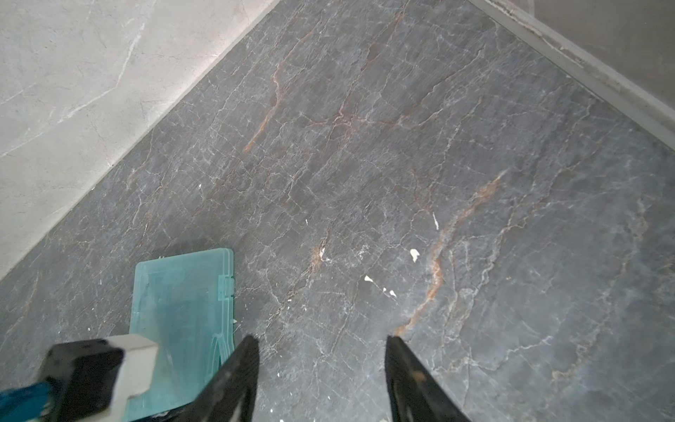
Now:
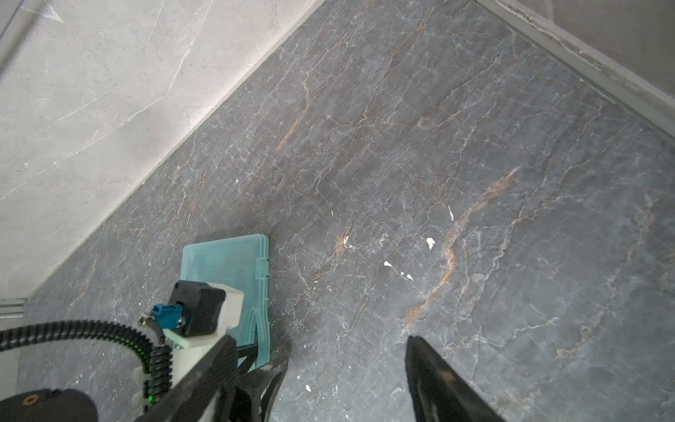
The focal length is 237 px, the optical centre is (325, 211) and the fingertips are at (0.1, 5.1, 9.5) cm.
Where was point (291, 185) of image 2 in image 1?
[261, 190]
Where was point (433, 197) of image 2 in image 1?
[416, 204]
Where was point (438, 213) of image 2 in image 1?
[422, 221]
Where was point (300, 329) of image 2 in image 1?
[272, 355]
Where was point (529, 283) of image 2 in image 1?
[521, 298]
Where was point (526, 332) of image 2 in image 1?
[519, 353]
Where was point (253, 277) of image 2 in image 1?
[216, 297]
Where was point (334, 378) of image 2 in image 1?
[312, 411]
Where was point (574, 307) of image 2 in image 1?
[568, 325]
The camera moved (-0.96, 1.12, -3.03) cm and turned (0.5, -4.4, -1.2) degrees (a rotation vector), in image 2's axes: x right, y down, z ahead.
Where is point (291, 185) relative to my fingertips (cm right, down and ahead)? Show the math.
Same point in image 1: (261, 190)
Lens distortion: small, but non-square pixels can throw off triangulation
Depth ≈ 33.1 cm
Right of the camera ≈ -4.7 cm
Down from the camera ≈ -3.4 cm
From the fingertips = (right, down, depth) − fingertips = (-4.7, -3.4, 33.1) − (0.1, 5.1, 9.5) = (-4.8, -8.5, 23.6) cm
Between the fingers? no
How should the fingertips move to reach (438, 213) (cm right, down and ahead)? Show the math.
Same point in image 1: (422, 221)
Lens distortion: small
Corrected for the turn = (422, 221) rotated by (-0.5, 4.4, 1.2) degrees = (444, 226)
Parallax in y = 226 − 213 = 13 px
Pixels from centre = 226 − 211 = 15 px
Depth = (focal length × move down − pixels from centre × move ahead) / parallax = (237 × 1.12 − 15 × (-3.03)) / 13 = (265.44 − (-45.45)) / 13 = 310.89 / 13 = 23.9 cm
Right of the camera = (x − centre x) × depth / focal length = (438 − 325) × 23.9 / 237 = 11.4 cm
Down from the camera = (y − centre y) × depth / focal length = (213 − 211) × 23.9 / 237 = 0.2 cm
From the fingertips = (right, down, depth) − fingertips = (11.4, 0.2, 23.9) − (0.1, 5.1, 9.5) = (11.3, -4.9, 14.4) cm
Between the fingers? no
